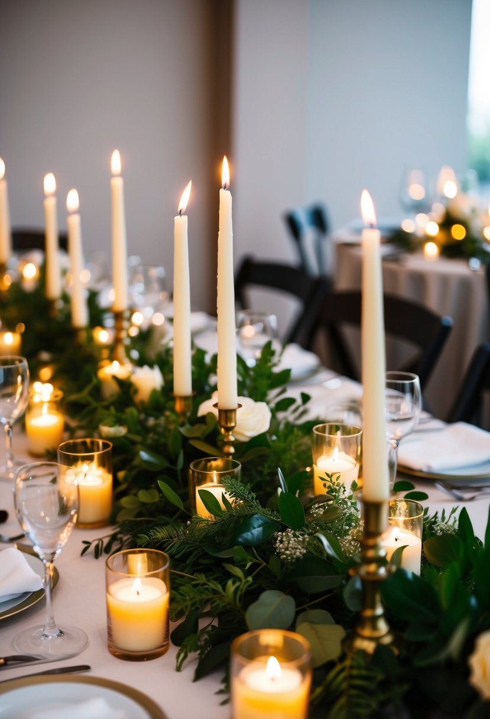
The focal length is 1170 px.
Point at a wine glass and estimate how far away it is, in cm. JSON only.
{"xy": [48, 541], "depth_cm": 124.4}
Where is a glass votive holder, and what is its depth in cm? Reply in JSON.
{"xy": [137, 604], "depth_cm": 120.3}
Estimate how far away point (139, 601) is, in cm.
121.1
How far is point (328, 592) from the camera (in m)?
1.23
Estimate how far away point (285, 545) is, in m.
1.24
